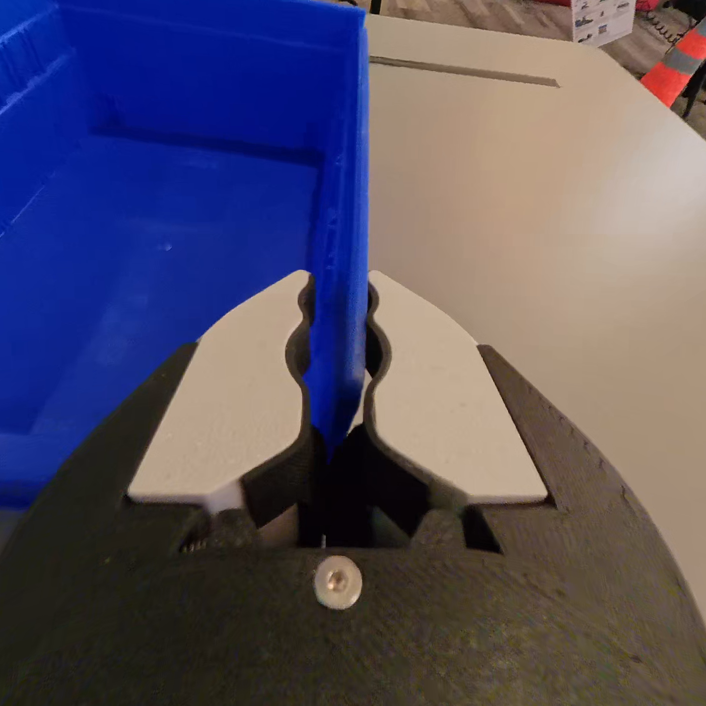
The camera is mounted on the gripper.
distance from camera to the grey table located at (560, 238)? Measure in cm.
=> 30.5 cm
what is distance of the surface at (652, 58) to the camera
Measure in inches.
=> 107.0 in
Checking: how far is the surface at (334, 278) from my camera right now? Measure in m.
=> 0.147 m
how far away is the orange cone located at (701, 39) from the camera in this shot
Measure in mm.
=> 1331 mm
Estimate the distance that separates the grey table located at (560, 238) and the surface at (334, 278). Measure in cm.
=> 23.6 cm
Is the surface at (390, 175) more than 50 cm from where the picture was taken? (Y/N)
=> N
